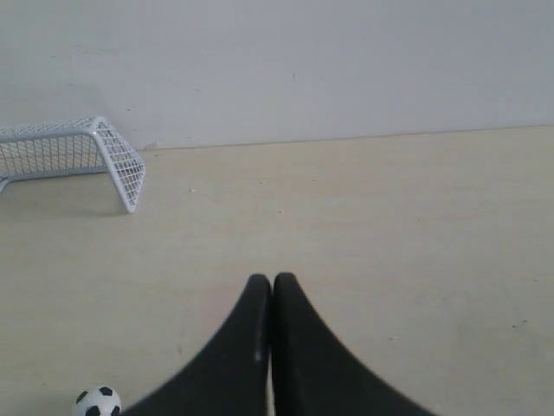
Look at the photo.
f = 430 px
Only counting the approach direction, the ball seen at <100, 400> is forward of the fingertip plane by 151 mm.
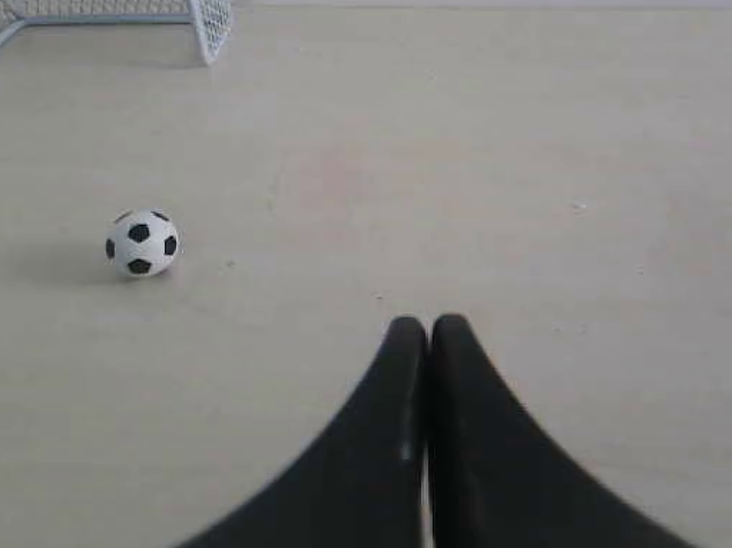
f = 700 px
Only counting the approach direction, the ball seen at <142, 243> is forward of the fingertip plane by 232 mm.
